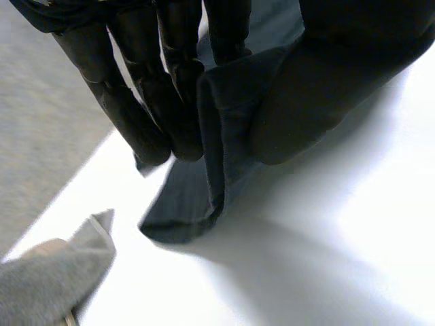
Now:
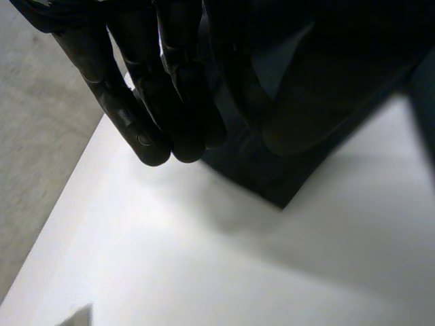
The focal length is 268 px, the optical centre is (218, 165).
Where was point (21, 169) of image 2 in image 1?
[78, 123]
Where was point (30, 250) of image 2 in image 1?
[71, 179]
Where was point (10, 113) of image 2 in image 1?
[81, 84]
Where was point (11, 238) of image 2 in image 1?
[61, 167]
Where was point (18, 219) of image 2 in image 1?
[69, 156]
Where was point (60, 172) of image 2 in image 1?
[102, 132]
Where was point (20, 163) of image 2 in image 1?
[79, 119]
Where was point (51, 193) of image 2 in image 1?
[92, 144]
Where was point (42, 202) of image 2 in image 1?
[85, 149]
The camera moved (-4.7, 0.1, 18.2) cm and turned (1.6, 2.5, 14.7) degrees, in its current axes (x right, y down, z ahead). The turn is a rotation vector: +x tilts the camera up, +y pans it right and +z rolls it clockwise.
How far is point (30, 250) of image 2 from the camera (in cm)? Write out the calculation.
Match in image 1: (71, 179)
Lens distortion: small
Without the rotation = (71, 179) rotated by (-1.6, -2.5, -14.7) degrees = (65, 226)
Parallax in x = 65 - 30 = 35 px
Pixels from centre = 65 - 218 = -153 px
Depth = (focal length × move right - pixels from centre × move ahead) / parallax = (268 × (-4.7) - (-153) × 18.2) / 35 = (-1259.6 - (-2784.6)) / 35 = 1525 / 35 = 43.6 cm
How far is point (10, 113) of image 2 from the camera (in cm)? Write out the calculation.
Match in image 1: (81, 84)
Lens distortion: small
Without the rotation = (81, 84) rotated by (-1.6, -2.5, -14.7) degrees = (51, 130)
Parallax in x = 51 - 10 = 41 px
Pixels from centre = 51 - 218 = -167 px
Depth = (focal length × move right - pixels from centre × move ahead) / parallax = (268 × (-4.7) - (-167) × 18.2) / 41 = (-1259.6 - (-3039.4)) / 41 = 1779.8 / 41 = 43.4 cm
